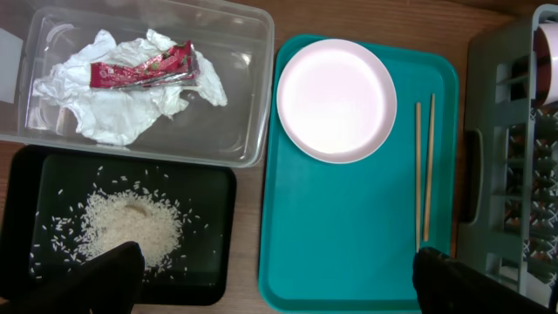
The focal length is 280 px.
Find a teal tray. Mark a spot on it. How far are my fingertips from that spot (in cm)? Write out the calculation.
Where the fingertips would meet: pixel (277, 258), depth: about 9.5 cm
Teal tray: pixel (337, 251), depth: about 43.7 cm
Ahead = object depth - fingertip depth = 43.7 - 9.5 = 34.2 cm
Right of the fingertips: about 8.9 cm
Down from the fingertips: about 11.1 cm
Distance = sqrt(ahead^2 + right^2 + down^2) = sqrt(34.2^2 + 8.9^2 + 11.1^2) = 37.0 cm
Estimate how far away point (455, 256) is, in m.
0.472
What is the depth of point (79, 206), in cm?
38.0
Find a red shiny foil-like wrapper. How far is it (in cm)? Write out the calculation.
Location: (171, 68)
Edges: (90, 86), (196, 61)
Size in pixels = sqrt((196 - 90)^2 + (86 - 61)^2) = 109 px
True size: about 13.3 cm
Distance = focal length * true size / size in pixels = 280 * 13.3 / 109 = 34.2 cm
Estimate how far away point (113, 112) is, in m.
0.374
